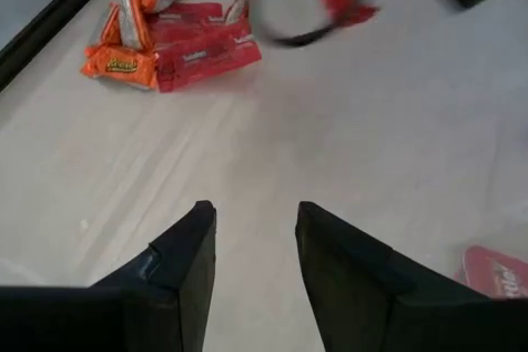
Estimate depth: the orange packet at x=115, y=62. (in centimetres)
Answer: Depth: 36.9 cm.
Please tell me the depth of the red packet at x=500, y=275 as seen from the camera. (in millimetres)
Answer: 338 mm.
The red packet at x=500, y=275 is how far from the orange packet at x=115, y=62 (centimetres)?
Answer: Estimated: 43.0 cm.
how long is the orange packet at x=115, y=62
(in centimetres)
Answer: Somewhere around 7.1 cm.
